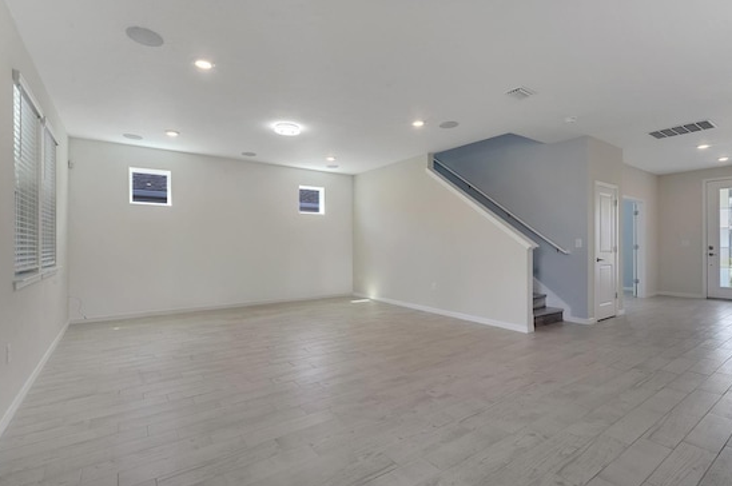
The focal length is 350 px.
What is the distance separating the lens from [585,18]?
2.48 metres

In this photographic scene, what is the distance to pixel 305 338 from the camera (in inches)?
179

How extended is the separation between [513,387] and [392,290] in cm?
431

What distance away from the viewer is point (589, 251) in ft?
17.2

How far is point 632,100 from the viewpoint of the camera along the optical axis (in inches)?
155

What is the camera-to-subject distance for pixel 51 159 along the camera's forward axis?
4.01 meters

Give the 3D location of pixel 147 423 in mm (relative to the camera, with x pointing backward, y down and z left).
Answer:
(-2425, 1243, 1503)

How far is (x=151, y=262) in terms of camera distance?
232 inches

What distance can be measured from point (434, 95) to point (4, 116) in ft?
11.7

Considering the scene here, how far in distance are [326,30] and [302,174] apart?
16.7ft

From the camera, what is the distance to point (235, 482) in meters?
1.81

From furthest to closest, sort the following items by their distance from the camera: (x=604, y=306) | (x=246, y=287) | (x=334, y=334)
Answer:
(x=246, y=287) → (x=604, y=306) → (x=334, y=334)

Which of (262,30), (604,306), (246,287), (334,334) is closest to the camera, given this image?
(262,30)

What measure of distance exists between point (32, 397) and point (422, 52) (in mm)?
4228

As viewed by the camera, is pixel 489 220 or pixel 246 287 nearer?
pixel 489 220

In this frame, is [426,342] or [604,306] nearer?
[426,342]

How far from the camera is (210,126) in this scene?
4759 mm

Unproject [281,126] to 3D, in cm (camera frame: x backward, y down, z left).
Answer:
(-471, -157, 114)

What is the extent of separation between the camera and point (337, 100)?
154 inches

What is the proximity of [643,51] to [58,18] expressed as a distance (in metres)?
4.50

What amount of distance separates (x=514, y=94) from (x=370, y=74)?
1.61 meters

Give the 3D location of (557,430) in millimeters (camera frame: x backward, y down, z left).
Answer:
(-2305, 1218, -1243)

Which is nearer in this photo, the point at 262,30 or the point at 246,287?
the point at 262,30
